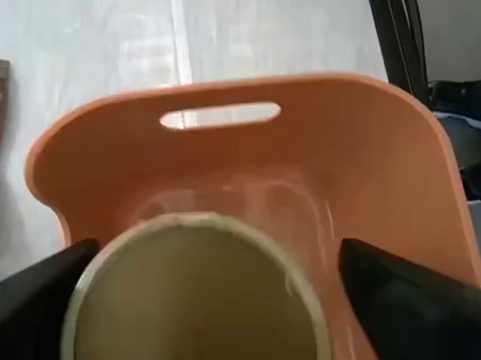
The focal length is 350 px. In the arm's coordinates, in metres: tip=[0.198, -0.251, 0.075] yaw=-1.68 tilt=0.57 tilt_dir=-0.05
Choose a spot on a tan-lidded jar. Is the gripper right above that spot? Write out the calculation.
Tan-lidded jar: pixel (194, 301)
Going straight down, the gripper lands at: (222, 256)
Offset right in the picture ≈ -0.009 m
Offset up in the picture ≈ -0.012 m
Picture right, in the arm's axes = (cos(yaw), sin(yaw)) = (cos(-1.68), sin(-1.68)) = (-0.109, -0.994)
Picture up, in the arm's axes = (-sin(yaw), cos(yaw)) = (0.994, -0.109)
Move = offset right × picture right + offset up × picture up = -0.009 × (-0.109, -0.994) + (-0.012) × (0.994, -0.109) = (-0.011, 0.010) m
New position = tip + move = (0.198, -0.251) + (-0.011, 0.010) = (0.187, -0.241) m
Distance to move = √((-0.011)² + 0.010²) = 0.015 m
Lined up (within 0.02 m)? 0.015 < 0.02, so yes
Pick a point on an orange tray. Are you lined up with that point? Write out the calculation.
Orange tray: pixel (360, 139)
Going straight down, the gripper lands at: (222, 256)
Offset right in the picture ≈ 0.058 m
Offset up in the picture ≈ 0.048 m
Picture right, in the arm's axes = (cos(yaw), sin(yaw)) = (cos(-1.68), sin(-1.68)) = (-0.109, -0.994)
Picture up, in the arm's axes = (-sin(yaw), cos(yaw)) = (0.994, -0.109)
Move = offset right × picture right + offset up × picture up = 0.058 × (-0.109, -0.994) + 0.048 × (0.994, -0.109) = (0.041, -0.063) m
New position = tip + move = (0.198, -0.251) + (0.041, -0.063) = (0.239, -0.314) m
Distance to move = √(0.041² + (-0.063)²) = 0.075 m
Lined up (within 0.02 m)? 0.075 ≥ 0.02, so no
